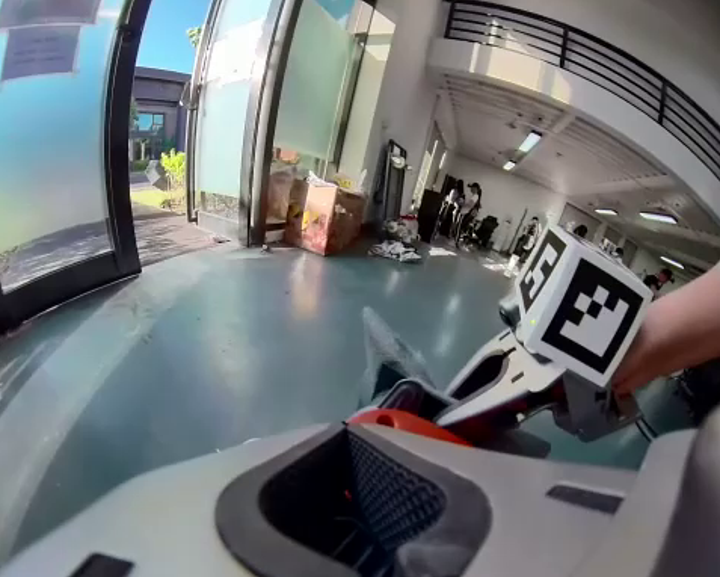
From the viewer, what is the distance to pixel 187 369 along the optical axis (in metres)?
0.546

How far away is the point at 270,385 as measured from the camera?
595 millimetres

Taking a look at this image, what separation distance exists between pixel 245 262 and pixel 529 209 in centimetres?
775.6

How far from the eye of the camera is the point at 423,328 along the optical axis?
3.676ft

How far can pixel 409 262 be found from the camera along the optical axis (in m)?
2.137

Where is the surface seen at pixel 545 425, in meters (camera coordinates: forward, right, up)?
(0.689, 0.765, -0.523)

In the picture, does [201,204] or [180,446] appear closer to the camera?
[180,446]

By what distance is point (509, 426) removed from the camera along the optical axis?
15.0 cm

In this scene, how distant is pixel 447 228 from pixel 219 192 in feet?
18.132

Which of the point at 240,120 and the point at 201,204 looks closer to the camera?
the point at 240,120

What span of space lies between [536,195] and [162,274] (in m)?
8.345

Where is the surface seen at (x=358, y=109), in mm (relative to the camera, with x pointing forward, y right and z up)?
(1867, 10, 1659)

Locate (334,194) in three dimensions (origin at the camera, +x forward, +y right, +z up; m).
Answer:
(1.498, -0.166, 0.640)

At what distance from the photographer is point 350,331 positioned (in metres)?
0.937

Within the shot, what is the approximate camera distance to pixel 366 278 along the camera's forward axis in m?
1.489

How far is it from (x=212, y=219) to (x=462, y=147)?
698.9 centimetres

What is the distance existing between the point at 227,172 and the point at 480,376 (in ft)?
5.784

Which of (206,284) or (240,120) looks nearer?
(206,284)

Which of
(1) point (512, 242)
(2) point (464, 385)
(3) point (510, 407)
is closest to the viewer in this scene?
(3) point (510, 407)

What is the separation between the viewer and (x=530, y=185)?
5.744 m

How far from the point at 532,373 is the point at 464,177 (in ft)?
25.655

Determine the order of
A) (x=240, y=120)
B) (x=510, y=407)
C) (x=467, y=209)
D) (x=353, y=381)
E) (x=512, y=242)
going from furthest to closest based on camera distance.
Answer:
(x=512, y=242)
(x=467, y=209)
(x=240, y=120)
(x=353, y=381)
(x=510, y=407)

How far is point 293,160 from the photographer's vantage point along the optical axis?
1.717 metres
